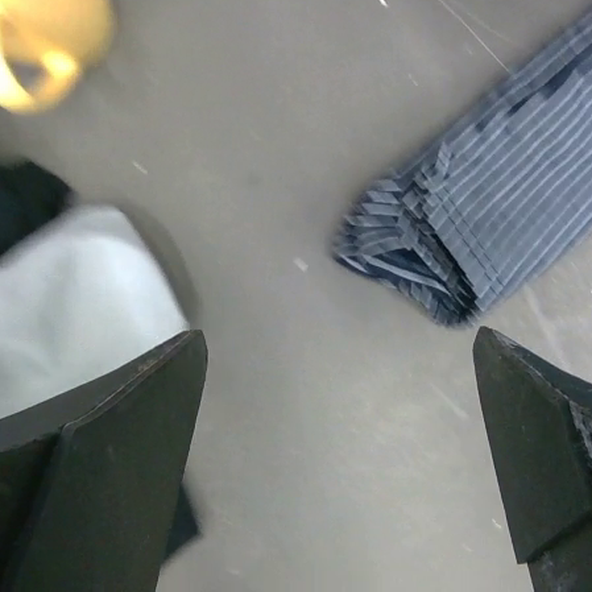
the yellow mug @ [41, 12] forward offset from fingertips along the tool axis:
0.153 m
the yellow mug @ [41, 12] left or right of hand:
left
side offset from the jaws to the striped cloth @ [533, 169]:
right by 0.111 m
the striped cloth @ [533, 169] forward offset from fingertips along the tool axis:
0.155 m
